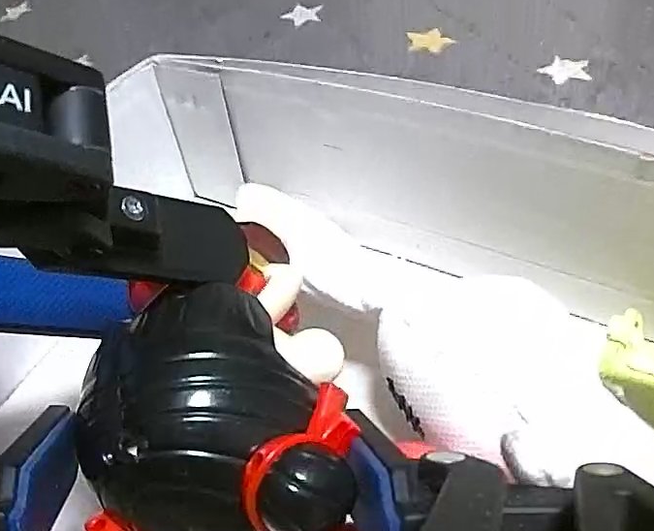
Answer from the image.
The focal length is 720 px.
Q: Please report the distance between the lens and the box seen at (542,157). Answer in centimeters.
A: 19.5cm
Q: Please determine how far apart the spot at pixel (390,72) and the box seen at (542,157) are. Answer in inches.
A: 6.5in
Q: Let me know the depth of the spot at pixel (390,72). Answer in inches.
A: 13.5in
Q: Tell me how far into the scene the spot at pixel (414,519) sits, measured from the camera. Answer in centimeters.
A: 9.6cm
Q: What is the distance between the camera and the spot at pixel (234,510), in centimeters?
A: 11.4cm
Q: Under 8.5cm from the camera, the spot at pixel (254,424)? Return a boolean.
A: False
